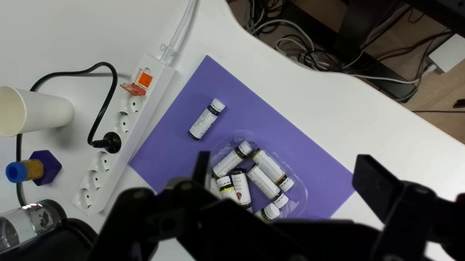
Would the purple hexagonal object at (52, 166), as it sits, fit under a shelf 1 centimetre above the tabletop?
No.

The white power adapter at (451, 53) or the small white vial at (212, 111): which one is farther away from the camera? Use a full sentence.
When the white power adapter at (451, 53) and the small white vial at (212, 111) are compared by camera distance, the farther is the white power adapter.

